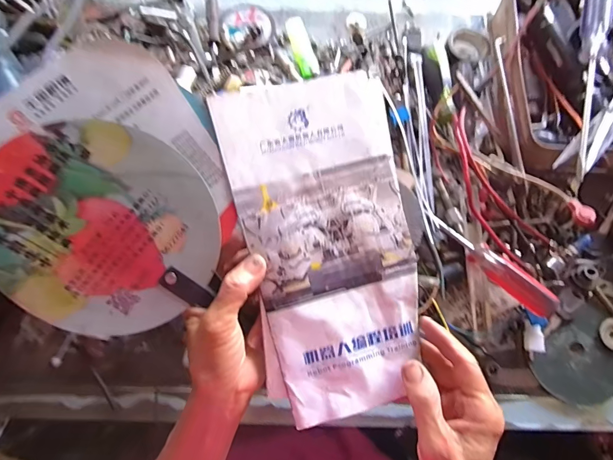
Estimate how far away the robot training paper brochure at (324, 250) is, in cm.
29.2
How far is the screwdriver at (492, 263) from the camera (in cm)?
35.8
